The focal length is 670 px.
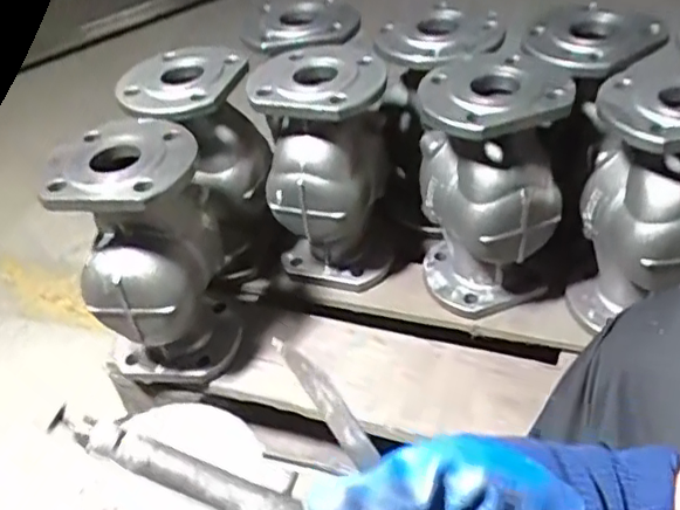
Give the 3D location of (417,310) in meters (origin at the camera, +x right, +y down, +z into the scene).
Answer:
(0.100, 0.072, 0.870)

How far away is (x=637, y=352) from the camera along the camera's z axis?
1.299 ft

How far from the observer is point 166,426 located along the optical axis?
2.130ft

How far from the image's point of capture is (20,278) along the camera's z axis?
3.816 feet

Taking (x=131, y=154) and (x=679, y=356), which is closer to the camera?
(x=679, y=356)

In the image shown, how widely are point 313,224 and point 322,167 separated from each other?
0.246 feet

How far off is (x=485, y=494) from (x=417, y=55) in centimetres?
54.6

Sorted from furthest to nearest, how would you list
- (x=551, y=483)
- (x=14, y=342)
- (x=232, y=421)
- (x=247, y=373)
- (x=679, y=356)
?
(x=14, y=342)
(x=247, y=373)
(x=232, y=421)
(x=679, y=356)
(x=551, y=483)

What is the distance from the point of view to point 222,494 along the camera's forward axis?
254 mm

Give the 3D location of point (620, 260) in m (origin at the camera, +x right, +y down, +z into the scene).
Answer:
(0.307, 0.006, 0.737)

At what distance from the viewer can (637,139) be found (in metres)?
0.626

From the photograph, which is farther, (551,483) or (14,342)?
(14,342)

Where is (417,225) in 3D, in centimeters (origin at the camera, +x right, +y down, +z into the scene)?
(10.9, -4.2, 95.2)

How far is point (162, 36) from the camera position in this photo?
4.856 ft

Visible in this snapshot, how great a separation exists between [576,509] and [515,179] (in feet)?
1.561

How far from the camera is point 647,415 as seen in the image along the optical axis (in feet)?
1.335

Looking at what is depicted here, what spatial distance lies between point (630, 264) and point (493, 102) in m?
0.244

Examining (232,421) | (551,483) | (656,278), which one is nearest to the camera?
(551,483)

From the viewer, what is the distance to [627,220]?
2.307ft

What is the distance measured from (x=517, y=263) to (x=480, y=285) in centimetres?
8.3

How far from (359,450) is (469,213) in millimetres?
502

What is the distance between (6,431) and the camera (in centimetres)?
91.4
